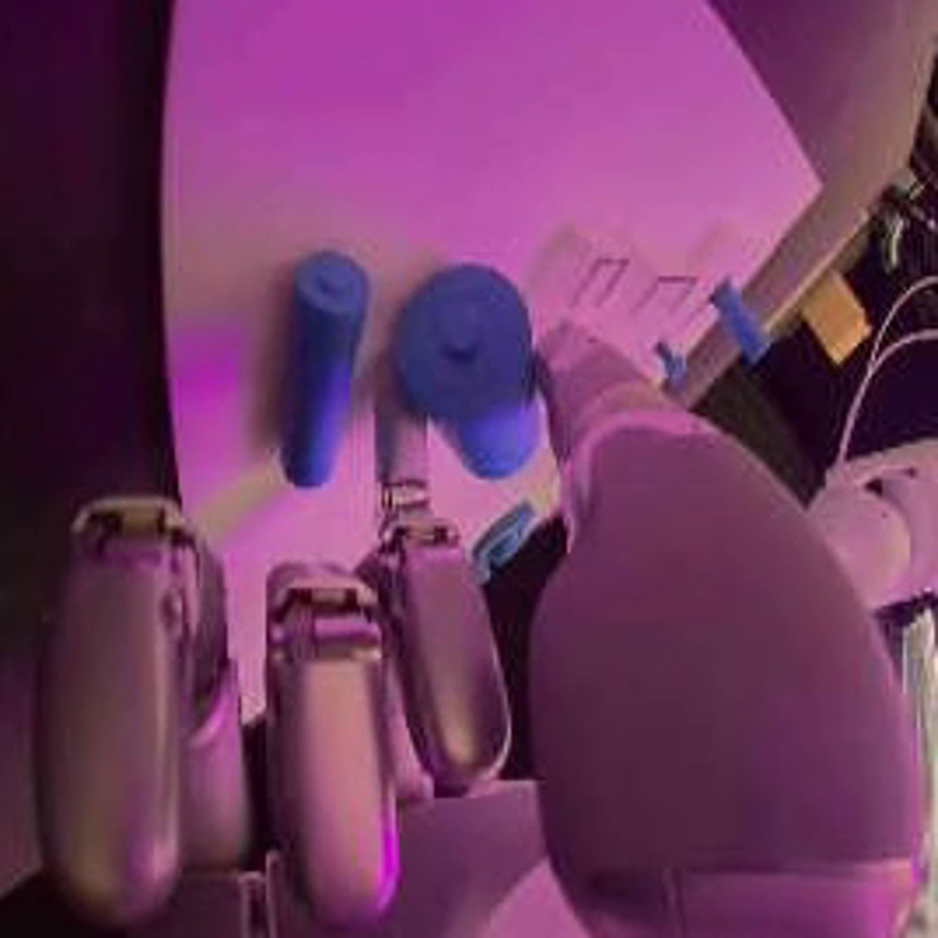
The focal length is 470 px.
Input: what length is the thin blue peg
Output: I'd put the thin blue peg at 47 mm.
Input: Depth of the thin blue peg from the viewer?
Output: Roughly 82 mm.
